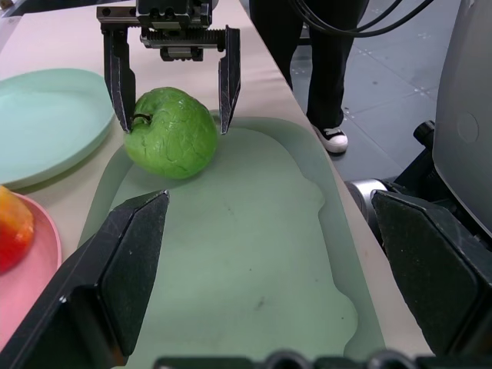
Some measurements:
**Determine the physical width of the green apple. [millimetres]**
~66 mm

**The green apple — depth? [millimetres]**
~228 mm

